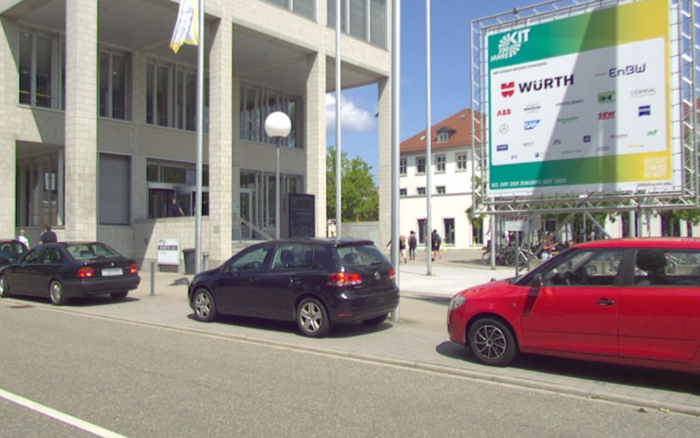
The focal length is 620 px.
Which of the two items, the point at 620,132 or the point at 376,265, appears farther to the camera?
the point at 620,132

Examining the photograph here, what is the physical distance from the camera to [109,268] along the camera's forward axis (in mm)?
13365

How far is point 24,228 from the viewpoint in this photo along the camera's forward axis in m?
24.8

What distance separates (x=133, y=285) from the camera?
13821 mm

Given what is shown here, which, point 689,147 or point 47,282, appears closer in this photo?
point 689,147

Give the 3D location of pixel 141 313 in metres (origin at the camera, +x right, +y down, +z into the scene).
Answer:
(-4.21, 1.86, 12.11)

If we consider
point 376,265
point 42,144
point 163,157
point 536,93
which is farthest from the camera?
point 163,157

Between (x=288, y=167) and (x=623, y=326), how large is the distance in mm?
26717

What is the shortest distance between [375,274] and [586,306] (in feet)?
11.3

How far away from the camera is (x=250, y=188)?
1229 inches

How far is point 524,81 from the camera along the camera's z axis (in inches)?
451

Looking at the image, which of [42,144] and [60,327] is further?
[42,144]

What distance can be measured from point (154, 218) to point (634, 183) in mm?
22063

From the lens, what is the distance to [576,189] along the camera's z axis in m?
10.9

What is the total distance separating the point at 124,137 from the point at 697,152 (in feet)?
67.4

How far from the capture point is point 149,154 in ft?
83.1

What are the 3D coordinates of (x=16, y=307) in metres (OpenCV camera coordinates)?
(-7.77, 2.01, 13.71)

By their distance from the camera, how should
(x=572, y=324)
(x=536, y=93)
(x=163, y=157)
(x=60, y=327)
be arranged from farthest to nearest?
(x=163, y=157)
(x=536, y=93)
(x=60, y=327)
(x=572, y=324)

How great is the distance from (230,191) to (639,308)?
16.9 m

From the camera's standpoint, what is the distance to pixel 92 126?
17.5 m

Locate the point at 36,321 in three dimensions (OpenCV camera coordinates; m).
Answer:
(-5.94, 1.88, 11.20)

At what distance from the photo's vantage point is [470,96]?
11.9 meters

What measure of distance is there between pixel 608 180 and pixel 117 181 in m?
19.5
